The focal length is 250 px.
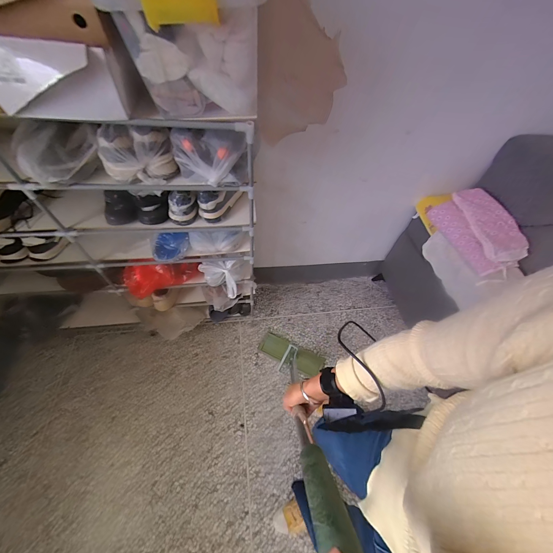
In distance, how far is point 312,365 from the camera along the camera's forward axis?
1330 mm

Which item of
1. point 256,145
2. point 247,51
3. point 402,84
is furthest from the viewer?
point 256,145

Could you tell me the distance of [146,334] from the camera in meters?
1.366

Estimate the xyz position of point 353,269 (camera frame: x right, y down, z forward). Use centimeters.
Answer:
(50.5, -4.6, 162.2)

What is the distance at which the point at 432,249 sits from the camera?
1131mm

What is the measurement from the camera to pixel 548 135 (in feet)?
3.335

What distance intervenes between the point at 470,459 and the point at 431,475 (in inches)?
2.12

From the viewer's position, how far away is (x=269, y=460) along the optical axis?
1117mm

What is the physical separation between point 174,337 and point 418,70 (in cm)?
133.2

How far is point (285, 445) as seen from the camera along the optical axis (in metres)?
1.147

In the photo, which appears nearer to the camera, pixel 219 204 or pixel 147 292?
pixel 219 204

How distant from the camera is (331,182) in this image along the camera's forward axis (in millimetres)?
1069

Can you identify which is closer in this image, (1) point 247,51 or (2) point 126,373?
(1) point 247,51

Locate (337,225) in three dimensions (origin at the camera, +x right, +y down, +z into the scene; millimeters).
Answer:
(328, -273, 1330)

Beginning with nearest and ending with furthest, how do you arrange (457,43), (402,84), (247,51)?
(247,51) → (457,43) → (402,84)

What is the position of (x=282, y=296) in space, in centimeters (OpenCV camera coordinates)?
(4.0, 13.0, 160.6)

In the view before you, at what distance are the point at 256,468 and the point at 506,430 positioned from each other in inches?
47.64

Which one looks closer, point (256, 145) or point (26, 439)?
point (256, 145)

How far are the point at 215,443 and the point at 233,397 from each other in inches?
7.81

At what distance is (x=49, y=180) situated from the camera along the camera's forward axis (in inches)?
21.73

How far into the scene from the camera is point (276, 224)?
4.242ft

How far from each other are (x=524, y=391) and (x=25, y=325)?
171.3cm

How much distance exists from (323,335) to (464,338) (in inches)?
49.54
